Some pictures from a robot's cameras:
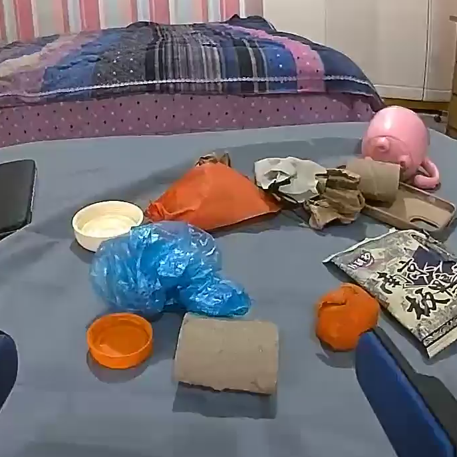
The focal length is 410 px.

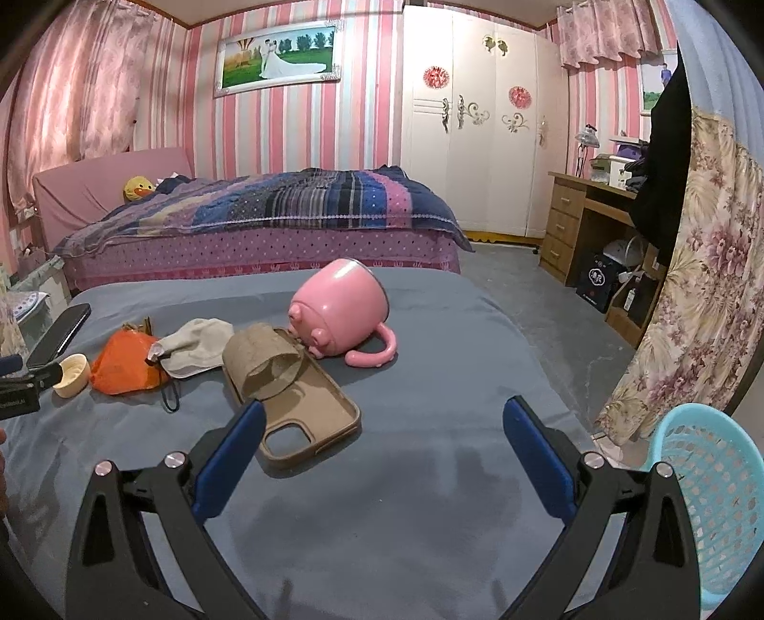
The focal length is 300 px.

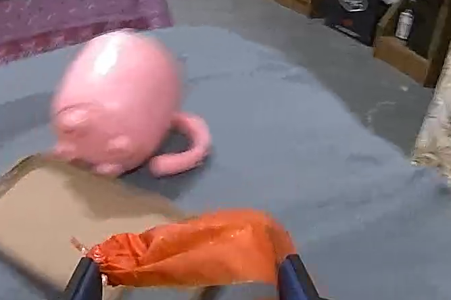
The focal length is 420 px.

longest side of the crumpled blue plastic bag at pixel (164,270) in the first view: 0.085 m
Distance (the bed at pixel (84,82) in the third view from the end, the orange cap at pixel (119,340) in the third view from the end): 1.035 m
